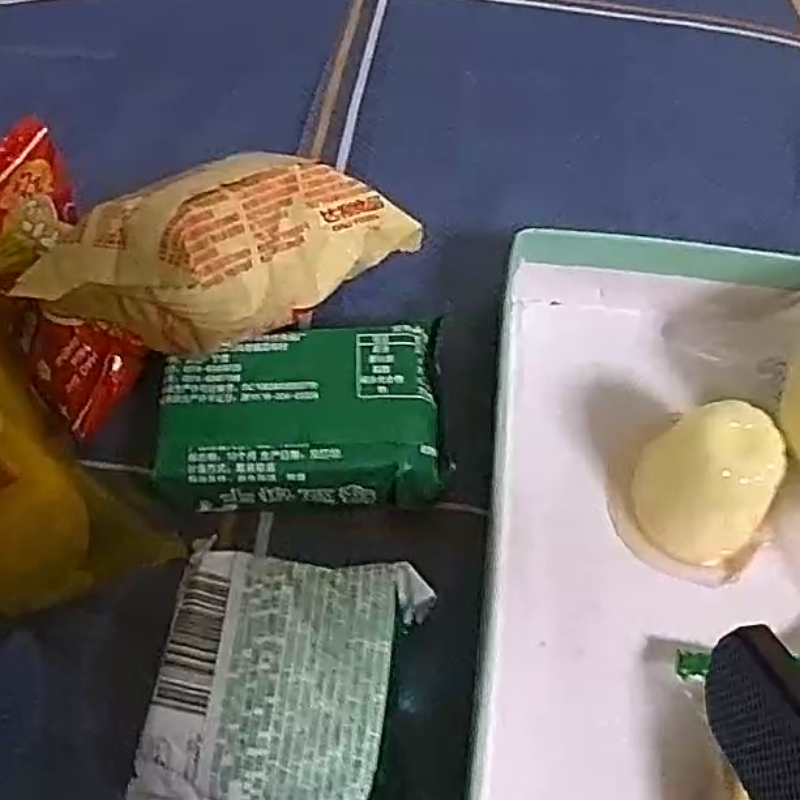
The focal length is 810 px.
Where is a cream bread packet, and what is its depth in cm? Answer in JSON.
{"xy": [222, 253], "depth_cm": 17.8}
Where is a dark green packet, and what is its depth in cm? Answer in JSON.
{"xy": [300, 431], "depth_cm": 19.2}
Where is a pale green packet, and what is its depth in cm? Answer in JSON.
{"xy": [276, 700], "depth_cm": 16.1}
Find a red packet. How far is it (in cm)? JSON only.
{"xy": [15, 191], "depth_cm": 21.9}
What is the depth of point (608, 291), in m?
0.223
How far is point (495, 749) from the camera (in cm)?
17.5
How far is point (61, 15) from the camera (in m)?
0.320
